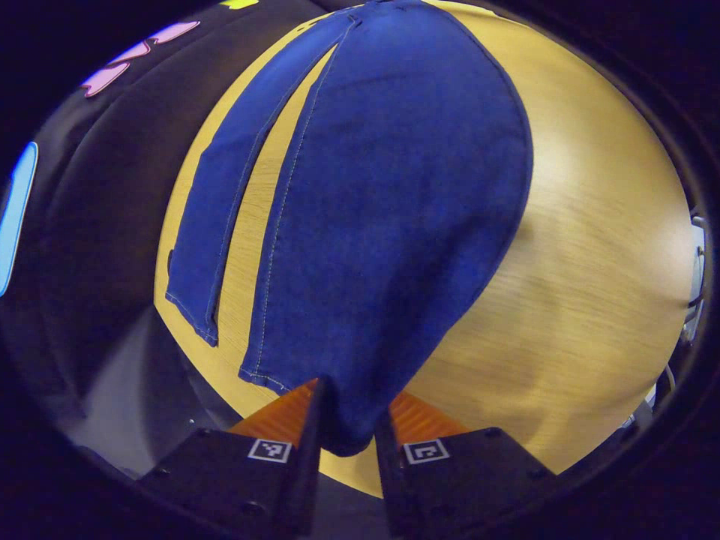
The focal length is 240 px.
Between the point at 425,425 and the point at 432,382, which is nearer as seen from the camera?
the point at 425,425

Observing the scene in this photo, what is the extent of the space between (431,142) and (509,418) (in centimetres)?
20.2

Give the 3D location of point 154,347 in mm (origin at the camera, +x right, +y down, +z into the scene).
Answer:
(-516, 220, 407)

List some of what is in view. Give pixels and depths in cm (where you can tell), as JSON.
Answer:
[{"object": "jeans", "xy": [389, 210], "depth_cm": 14.2}, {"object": "tabletop", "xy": [592, 284]}]

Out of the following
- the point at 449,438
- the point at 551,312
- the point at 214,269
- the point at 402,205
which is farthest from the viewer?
the point at 214,269

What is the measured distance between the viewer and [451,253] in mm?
125

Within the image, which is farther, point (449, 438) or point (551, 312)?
point (551, 312)

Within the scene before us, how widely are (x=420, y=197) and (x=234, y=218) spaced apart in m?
0.206

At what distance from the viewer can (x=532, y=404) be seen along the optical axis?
9.4 cm

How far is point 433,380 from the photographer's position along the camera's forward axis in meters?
0.128

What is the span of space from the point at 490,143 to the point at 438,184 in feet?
0.156

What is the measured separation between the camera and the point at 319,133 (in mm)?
175

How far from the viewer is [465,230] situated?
12.0 centimetres

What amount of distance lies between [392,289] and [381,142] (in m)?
0.114

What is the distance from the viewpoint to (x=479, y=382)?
0.114 metres

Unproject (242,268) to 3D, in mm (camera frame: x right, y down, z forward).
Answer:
(-120, -2, 225)

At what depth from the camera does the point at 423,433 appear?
0.072m

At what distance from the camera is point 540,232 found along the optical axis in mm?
102
